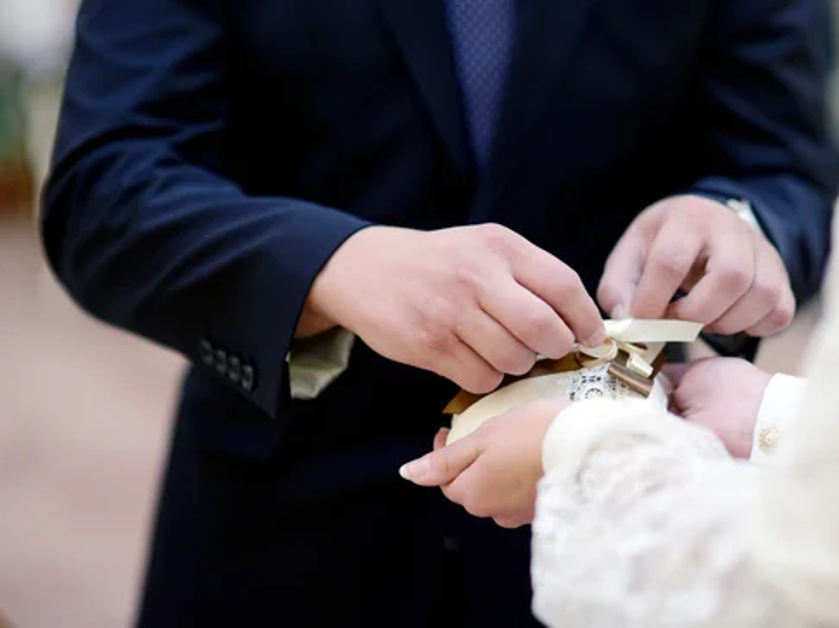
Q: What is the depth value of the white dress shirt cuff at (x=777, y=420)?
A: Approx. 116.6 cm.
